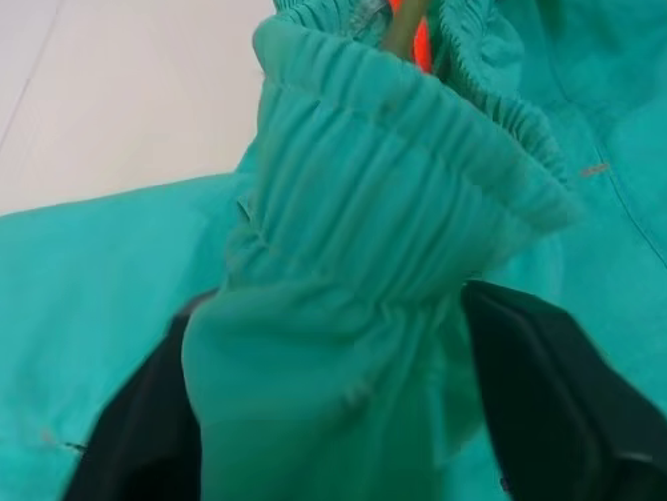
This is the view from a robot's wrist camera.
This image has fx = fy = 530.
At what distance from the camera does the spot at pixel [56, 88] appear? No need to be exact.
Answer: The depth is 29 centimeters.
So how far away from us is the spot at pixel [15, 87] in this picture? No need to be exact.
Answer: Depth: 30 centimeters.
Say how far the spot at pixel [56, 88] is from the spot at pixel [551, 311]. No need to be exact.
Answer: Best guess: 30 centimeters.
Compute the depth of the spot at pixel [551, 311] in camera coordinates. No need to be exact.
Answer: I'd estimate 8 centimeters.
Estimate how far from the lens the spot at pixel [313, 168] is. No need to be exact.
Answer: It's roughly 7 centimeters from the lens.
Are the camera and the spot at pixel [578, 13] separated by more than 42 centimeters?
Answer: No
